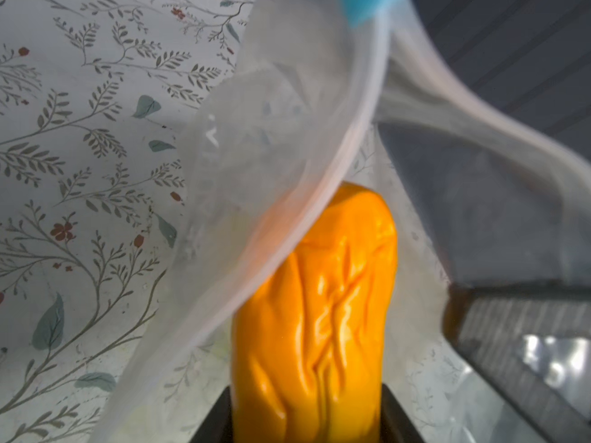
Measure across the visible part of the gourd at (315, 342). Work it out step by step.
Physical size ≈ 3.4 cm
Edge pixels: (232, 336), (383, 348)
Apparent size = sqrt((383 - 232)^2 + (348 - 336)^2) = 151 px
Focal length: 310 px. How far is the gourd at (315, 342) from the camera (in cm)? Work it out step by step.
Depth = focal length * physical size / apparent size = 310 * 3.4 / 151 = 7.0 cm
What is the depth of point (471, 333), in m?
0.075
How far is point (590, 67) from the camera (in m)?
0.393
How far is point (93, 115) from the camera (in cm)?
25.3
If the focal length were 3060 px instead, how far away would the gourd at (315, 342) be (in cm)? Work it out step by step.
Depth = focal length * physical size / apparent size = 3060 * 3.4 / 151 = 68.9 cm
